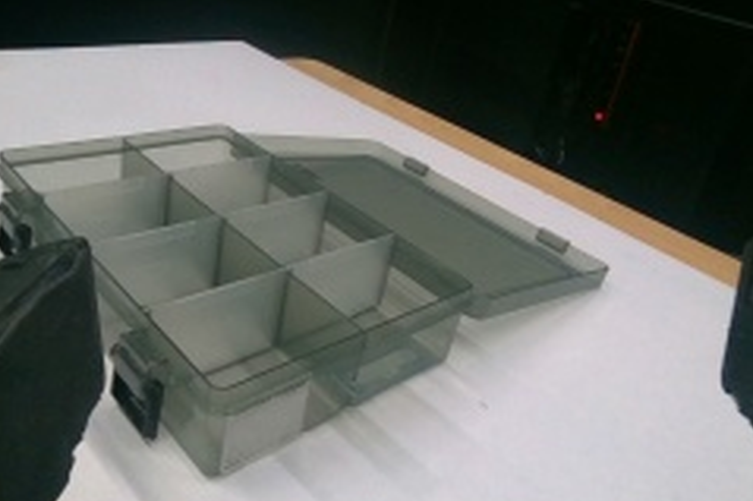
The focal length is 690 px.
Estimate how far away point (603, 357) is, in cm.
33.7
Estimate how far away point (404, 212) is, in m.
0.430
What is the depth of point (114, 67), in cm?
60.0
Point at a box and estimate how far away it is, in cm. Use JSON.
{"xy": [225, 316], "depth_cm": 26.5}
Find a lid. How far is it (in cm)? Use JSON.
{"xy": [515, 259], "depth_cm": 40.0}
